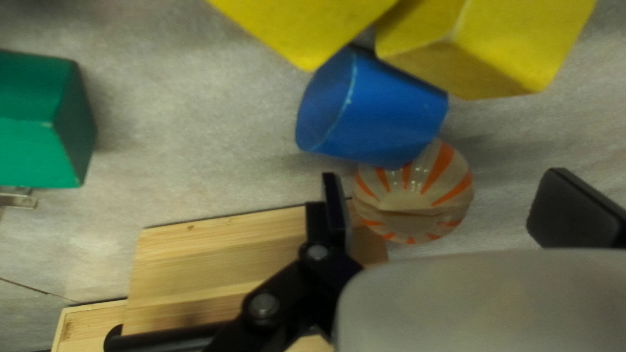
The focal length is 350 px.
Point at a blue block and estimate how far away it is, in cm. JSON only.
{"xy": [372, 111], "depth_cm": 11.3}
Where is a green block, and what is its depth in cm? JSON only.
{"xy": [46, 120], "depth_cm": 10.3}
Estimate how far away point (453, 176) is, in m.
0.15
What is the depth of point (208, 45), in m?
0.12
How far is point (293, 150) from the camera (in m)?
0.17
